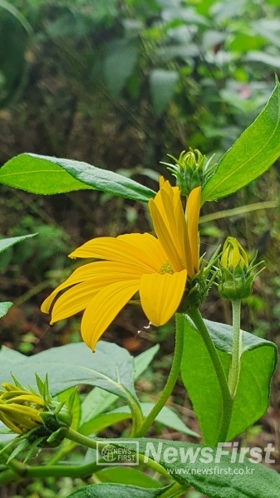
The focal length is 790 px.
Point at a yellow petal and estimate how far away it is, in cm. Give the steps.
Pixel: (90, 275)
Opposite edges: (41, 306), (155, 239)
Apparent size = √((155 - 41)² + (306 - 239)²) = 132 px
Physical size ≈ 4.7 cm
Distance = focal length · physical size / apparent size = 790 · 4.7 / 132 = 28.1 cm
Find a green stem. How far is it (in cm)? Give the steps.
Pixel: (219, 374)
Opposite edges: (198, 310), (226, 439)
Apparent size = √((226 - 198)² + (439 - 310)²) = 132 px
Physical size ≈ 4.7 cm
Distance = focal length · physical size / apparent size = 790 · 4.7 / 132 = 28.1 cm
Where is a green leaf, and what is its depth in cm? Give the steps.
Pixel: (209, 384)
Opposite edges: (218, 323), (236, 434)
Apparent size = √((236 - 218)² + (434 - 323)²) = 112 px
Physical size ≈ 4.8 cm
Distance = focal length · physical size / apparent size = 790 · 4.8 / 112 = 33.9 cm
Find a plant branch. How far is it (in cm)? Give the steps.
Pixel: (169, 379)
Opposite edges: (141, 436), (183, 318)
Apparent size = √((183 - 141)² + (436 - 318)²) = 125 px
Physical size ≈ 4.9 cm
Distance = focal length · physical size / apparent size = 790 · 4.9 / 125 = 31.0 cm
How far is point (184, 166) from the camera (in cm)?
30.2
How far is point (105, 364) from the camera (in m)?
0.380
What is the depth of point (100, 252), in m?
0.286
